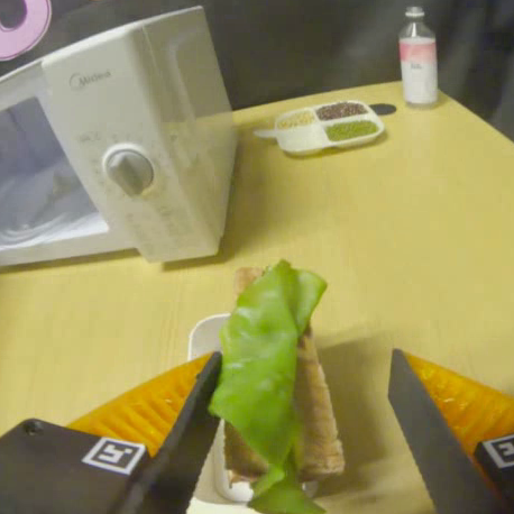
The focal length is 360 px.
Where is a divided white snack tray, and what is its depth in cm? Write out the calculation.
Pixel: (329, 125)
Opposite edges: (269, 138), (381, 117)
Span in the image = √((381 - 269)² + (138 - 117)²) = 114 px
Real span ≈ 17.1 cm
Depth = focal length · real span / span in the image = 360 · 17.1 / 114 = 54.0 cm
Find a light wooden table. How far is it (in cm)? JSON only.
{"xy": [484, 248], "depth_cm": 30.3}
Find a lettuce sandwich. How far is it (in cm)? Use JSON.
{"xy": [273, 382], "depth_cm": 11.3}
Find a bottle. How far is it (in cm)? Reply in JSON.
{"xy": [418, 57], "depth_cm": 49.1}
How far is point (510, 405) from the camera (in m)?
0.085
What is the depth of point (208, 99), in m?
0.388
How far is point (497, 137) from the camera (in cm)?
45.5
